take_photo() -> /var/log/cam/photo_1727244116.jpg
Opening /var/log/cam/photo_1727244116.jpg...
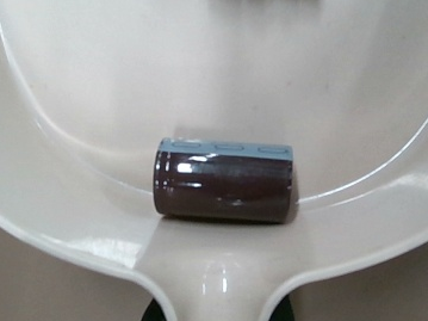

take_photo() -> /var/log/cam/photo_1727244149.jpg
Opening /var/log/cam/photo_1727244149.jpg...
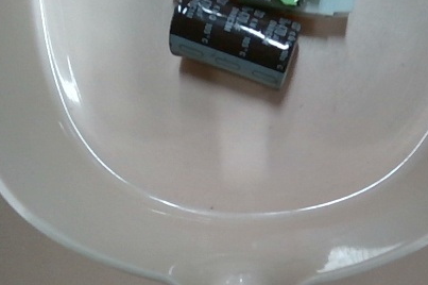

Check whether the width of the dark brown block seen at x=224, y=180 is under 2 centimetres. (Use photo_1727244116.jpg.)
no
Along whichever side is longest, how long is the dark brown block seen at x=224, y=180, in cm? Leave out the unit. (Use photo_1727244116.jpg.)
5.5
